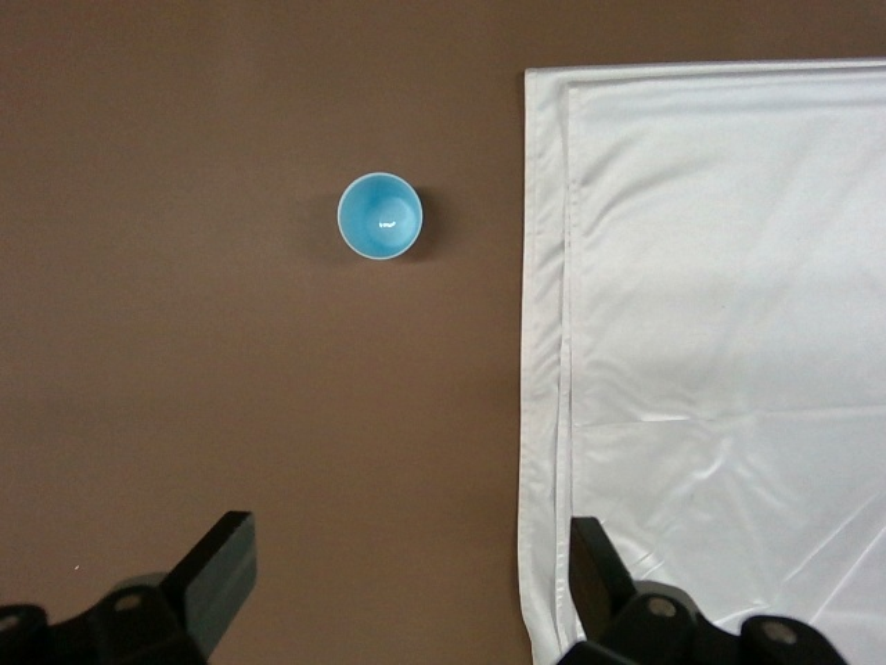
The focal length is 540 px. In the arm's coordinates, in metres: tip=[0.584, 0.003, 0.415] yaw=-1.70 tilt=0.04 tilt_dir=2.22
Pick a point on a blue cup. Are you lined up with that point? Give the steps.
Blue cup: at (380, 208)
Spot straight below the gripper: (449, 350)
Offset right in the image ≈ -0.069 m
Offset up in the image ≈ 0.151 m
Image right, in the arm's axes = (cos(yaw), sin(yaw)) = (cos(-1.70), sin(-1.70)) = (-0.129, -0.992)
Image up, in the arm's axes = (-sin(yaw), cos(yaw)) = (0.992, -0.129)
Move = offset right · image right + offset up · image up = -0.069 · (-0.129, -0.992) + 0.151 · (0.992, -0.129) = (0.159, 0.049) m
Target = tip + move = (0.584, 0.003) + (0.159, 0.049) = (0.743, 0.052) m
Distance to move = √(0.159² + 0.049²) = 0.166 m
Lined up (within 0.02 m)? 0.166 ≥ 0.02, so no
